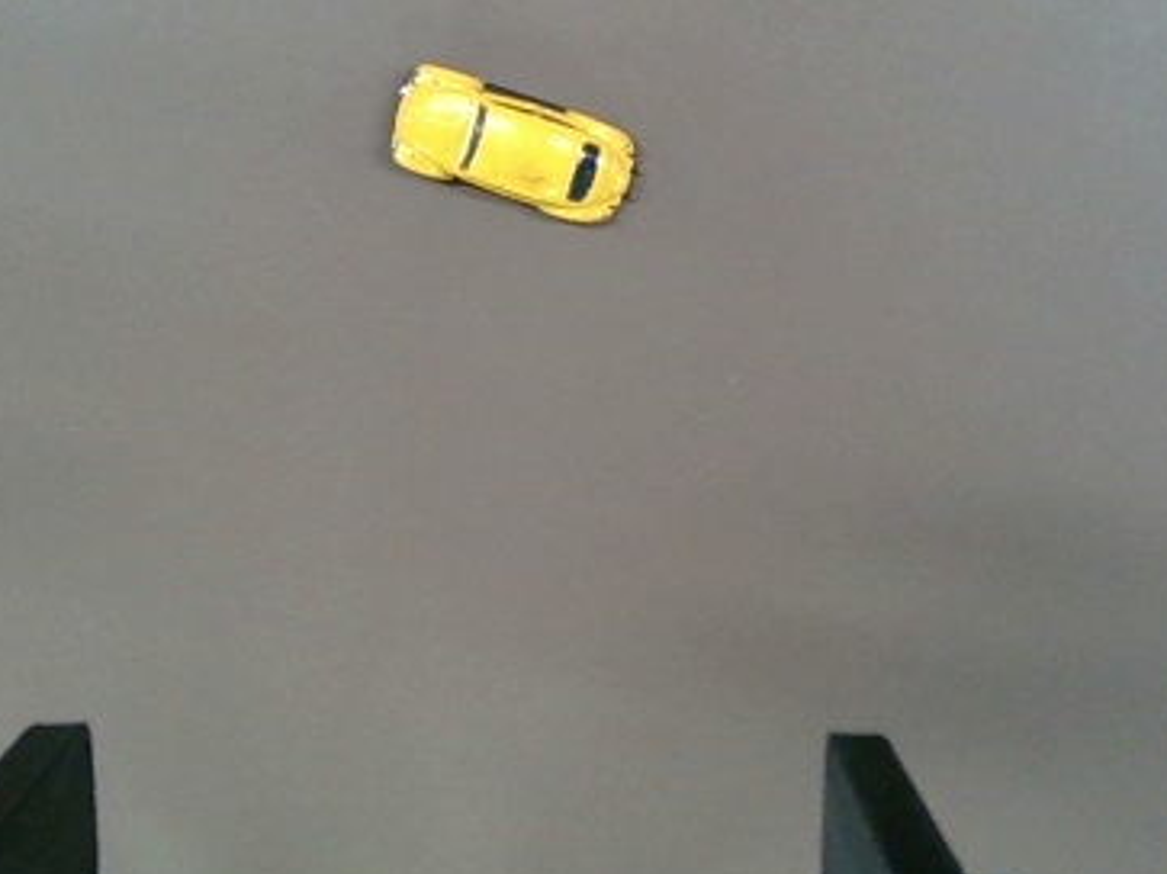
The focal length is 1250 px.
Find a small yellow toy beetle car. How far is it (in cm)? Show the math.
Location: (512, 142)
Endpoints: (395, 109), (633, 188)
Size in the image = √((633 - 395)² + (188 - 109)²) = 251 px
True size ≈ 11.0 cm
Depth = focal length · true size / size in the image = 1250 · 11.0 / 251 = 54.8 cm
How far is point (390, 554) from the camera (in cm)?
60.3
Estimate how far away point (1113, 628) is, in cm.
59.1
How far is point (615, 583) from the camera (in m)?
0.600
